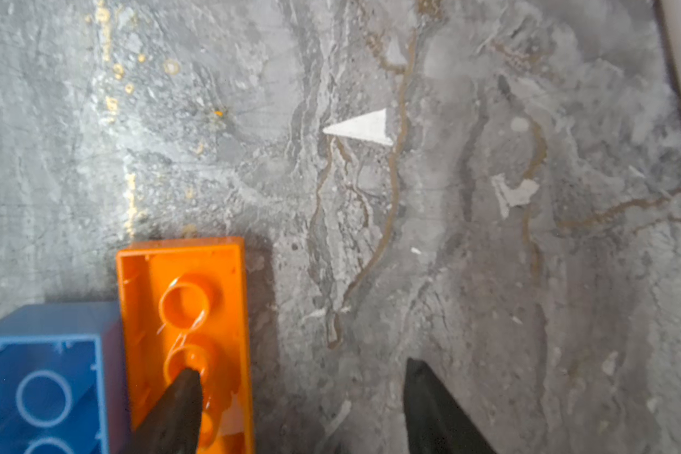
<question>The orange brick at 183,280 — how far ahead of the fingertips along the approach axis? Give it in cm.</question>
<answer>Roughly 1.4 centimetres</answer>
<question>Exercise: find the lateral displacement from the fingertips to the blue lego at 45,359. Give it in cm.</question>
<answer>Left: 6.2 centimetres</answer>
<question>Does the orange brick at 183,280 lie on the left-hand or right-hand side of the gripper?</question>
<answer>Left</answer>
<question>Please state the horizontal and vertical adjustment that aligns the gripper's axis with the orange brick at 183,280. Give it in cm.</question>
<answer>Left: 2.9 centimetres / up: 2.1 centimetres</answer>
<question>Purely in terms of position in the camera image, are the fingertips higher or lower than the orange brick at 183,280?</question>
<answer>Lower</answer>
